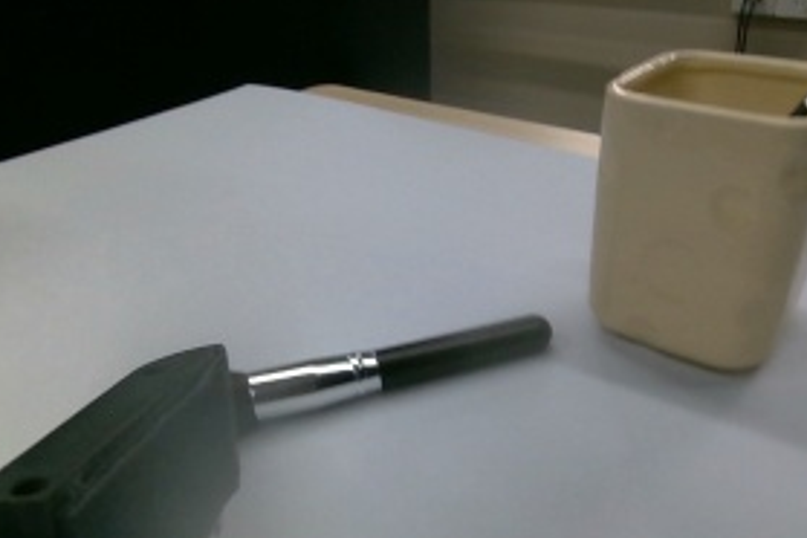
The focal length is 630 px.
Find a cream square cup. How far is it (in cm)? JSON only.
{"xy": [718, 169], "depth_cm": 21.5}
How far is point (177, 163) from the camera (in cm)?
49.1
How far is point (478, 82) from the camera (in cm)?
176.9
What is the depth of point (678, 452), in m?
0.23
